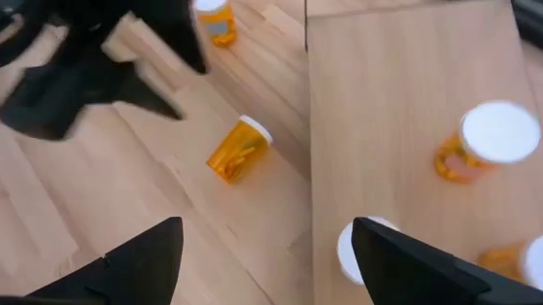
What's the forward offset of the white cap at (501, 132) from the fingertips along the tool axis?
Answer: 11.3 centimeters
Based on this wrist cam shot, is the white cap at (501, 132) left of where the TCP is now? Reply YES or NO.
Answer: NO
